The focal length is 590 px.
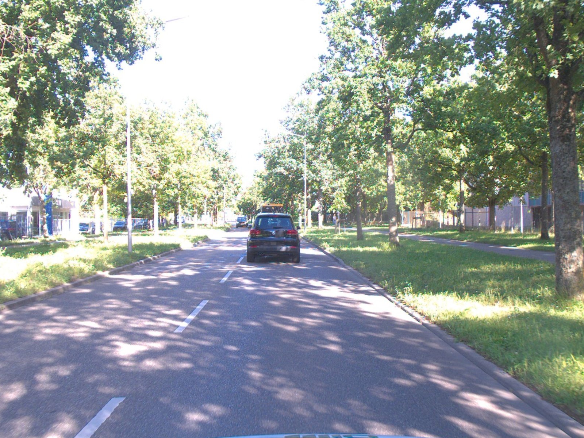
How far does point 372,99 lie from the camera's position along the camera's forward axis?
24078 mm

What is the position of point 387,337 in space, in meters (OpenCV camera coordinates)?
(1.25, 1.47, 7.65)

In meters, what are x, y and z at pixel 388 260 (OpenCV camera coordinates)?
(3.09, 1.26, 18.75)

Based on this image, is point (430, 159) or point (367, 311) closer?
point (367, 311)

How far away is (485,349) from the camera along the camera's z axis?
6665 millimetres

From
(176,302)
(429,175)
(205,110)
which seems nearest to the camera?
(176,302)

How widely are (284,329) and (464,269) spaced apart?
342 inches

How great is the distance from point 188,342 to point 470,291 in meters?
6.05

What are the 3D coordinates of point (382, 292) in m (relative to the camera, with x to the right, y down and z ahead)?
(1.89, 1.47, 12.36)

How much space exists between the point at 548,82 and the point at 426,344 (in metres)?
4.99

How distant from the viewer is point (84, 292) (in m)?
12.9

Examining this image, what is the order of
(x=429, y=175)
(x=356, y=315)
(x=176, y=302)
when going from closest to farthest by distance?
(x=356, y=315) < (x=176, y=302) < (x=429, y=175)

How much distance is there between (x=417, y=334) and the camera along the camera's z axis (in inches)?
307

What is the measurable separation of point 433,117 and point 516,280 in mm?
14430

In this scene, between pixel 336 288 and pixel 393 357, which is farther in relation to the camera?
pixel 336 288

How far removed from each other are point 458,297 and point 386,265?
5.91m

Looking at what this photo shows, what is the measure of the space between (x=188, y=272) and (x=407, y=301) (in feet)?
26.8

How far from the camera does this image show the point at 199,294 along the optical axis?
38.5 feet

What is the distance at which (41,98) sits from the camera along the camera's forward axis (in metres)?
16.9

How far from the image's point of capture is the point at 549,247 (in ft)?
72.7

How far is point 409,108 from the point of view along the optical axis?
2230 centimetres

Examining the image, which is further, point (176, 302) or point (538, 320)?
point (176, 302)

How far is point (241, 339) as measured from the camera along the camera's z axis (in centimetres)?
747
